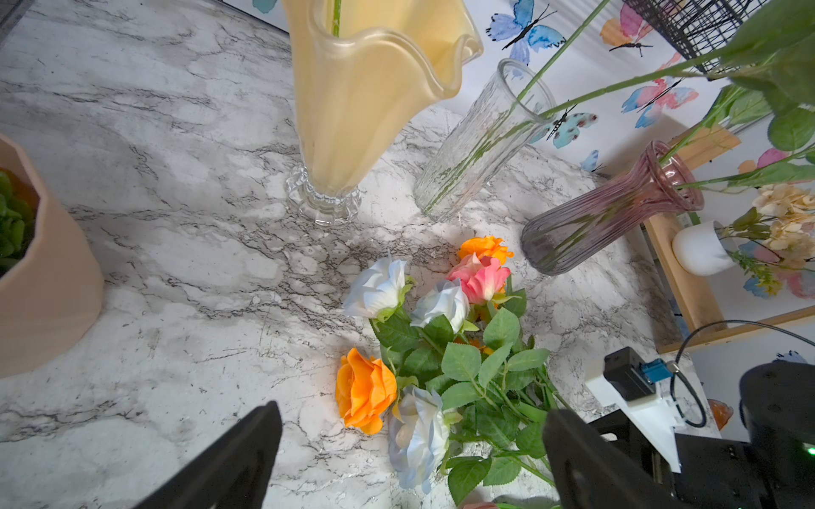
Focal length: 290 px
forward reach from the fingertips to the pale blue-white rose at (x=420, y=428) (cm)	10.3
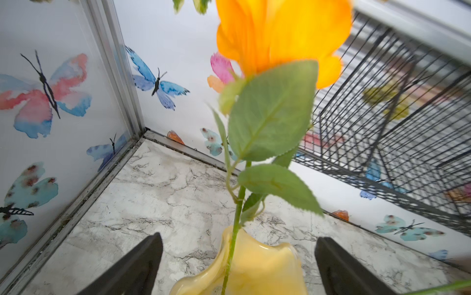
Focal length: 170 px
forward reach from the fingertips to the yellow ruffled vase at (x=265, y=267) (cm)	4.6
